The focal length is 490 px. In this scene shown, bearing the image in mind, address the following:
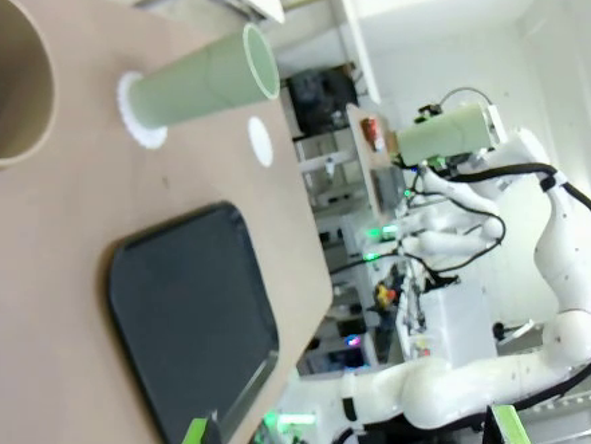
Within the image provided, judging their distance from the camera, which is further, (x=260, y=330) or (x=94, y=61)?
(x=260, y=330)

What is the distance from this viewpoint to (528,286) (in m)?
4.362

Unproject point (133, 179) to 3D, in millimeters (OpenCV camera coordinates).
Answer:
(-178, -49, 521)

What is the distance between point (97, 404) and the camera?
0.384 m

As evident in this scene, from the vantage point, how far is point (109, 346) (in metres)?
0.422

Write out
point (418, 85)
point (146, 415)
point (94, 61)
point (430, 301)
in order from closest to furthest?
point (146, 415) < point (94, 61) < point (430, 301) < point (418, 85)

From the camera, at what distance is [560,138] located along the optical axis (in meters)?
4.233

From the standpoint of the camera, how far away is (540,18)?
382.6 cm

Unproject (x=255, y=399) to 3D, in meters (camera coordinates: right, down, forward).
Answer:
(-0.056, 0.237, 0.631)

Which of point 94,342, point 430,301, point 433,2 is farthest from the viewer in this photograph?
point 433,2

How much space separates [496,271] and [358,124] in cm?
285.6

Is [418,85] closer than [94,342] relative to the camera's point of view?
No

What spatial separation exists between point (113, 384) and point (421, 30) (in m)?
4.485

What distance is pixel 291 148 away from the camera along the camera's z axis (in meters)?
1.109

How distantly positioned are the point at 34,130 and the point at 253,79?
31.4 cm

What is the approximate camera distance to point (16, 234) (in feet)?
1.145

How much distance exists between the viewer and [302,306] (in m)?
0.932

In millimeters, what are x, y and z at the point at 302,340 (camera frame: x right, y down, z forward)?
(12, 217, 889)

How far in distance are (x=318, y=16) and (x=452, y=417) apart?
355.4cm

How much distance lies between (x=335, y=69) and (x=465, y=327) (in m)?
2.368

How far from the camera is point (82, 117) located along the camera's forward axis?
45.5cm

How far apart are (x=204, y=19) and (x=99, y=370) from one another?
3.000 meters

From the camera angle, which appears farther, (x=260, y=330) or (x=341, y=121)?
(x=341, y=121)
